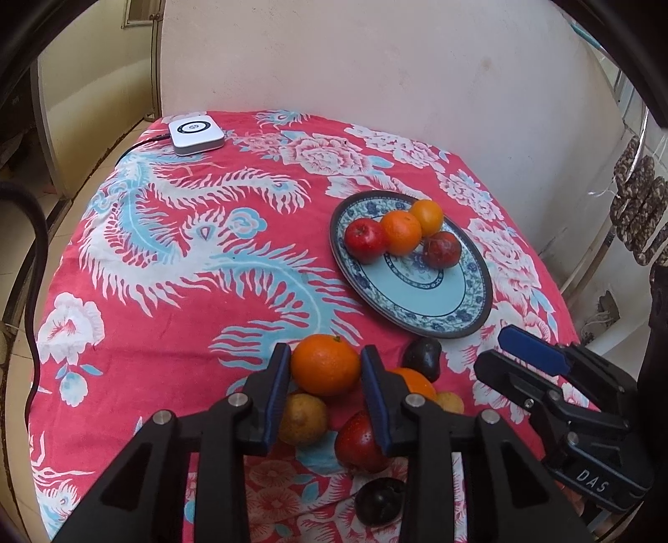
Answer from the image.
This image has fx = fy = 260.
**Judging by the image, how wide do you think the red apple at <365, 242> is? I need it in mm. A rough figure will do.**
30mm

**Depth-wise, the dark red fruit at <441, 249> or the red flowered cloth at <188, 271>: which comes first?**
The red flowered cloth

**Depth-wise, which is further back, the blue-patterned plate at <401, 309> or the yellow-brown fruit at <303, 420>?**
The blue-patterned plate

